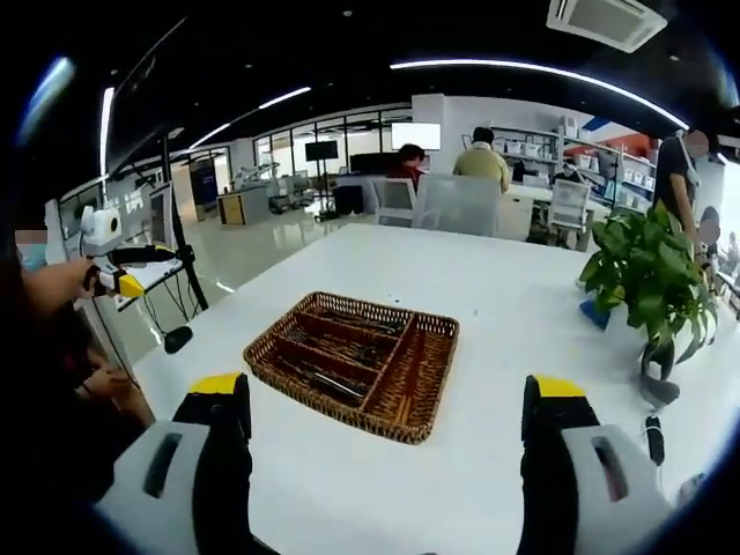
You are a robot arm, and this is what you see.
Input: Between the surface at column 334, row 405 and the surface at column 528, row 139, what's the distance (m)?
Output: 5.35
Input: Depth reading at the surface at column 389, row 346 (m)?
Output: 0.44
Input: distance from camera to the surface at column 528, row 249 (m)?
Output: 0.90
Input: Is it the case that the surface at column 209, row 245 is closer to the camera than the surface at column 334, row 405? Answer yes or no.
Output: No.
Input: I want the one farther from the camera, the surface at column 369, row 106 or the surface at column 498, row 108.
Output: surface at column 369, row 106
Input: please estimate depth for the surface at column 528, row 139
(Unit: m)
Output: 3.74
